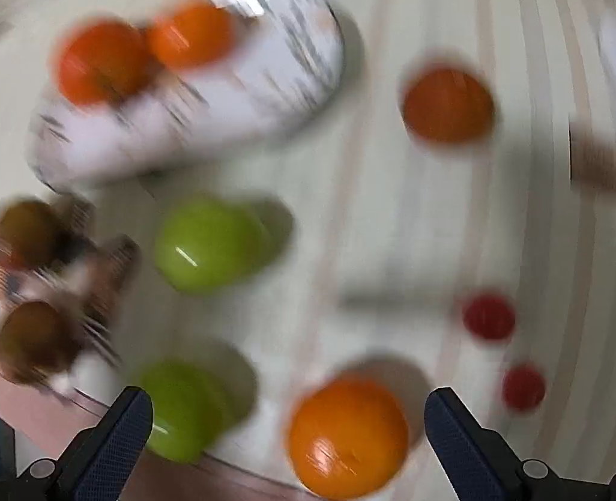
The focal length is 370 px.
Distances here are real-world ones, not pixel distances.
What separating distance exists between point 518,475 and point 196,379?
16.7 cm

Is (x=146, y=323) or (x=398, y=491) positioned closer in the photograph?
(x=398, y=491)

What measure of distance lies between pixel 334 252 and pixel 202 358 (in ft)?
0.36

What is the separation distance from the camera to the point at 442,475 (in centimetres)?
18.3

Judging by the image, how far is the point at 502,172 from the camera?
20.9 cm

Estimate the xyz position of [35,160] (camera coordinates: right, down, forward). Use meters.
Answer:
(-0.237, -0.087, 0.257)

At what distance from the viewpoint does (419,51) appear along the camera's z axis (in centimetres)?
23.5

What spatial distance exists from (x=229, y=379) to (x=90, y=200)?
7.45 inches

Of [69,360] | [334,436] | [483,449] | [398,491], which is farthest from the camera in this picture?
[69,360]

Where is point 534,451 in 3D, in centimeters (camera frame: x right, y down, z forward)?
(14.4, 11.8, 17.4)

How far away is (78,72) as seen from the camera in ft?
0.70

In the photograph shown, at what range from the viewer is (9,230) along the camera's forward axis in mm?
221

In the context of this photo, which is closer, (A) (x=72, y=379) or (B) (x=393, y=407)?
(B) (x=393, y=407)

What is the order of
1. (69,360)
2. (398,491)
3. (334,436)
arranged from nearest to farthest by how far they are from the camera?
(334,436)
(398,491)
(69,360)

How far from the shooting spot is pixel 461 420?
86mm

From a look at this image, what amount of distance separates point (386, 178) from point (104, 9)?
1.299 feet

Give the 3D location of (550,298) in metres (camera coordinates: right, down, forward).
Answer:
(0.148, 0.025, 0.190)

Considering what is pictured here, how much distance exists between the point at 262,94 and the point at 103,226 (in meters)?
0.16

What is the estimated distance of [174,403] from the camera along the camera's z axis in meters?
0.18

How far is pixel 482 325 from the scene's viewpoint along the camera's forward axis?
183 millimetres

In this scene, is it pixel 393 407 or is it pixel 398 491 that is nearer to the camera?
pixel 393 407

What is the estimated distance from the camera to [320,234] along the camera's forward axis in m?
0.23

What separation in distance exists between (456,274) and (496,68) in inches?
6.14
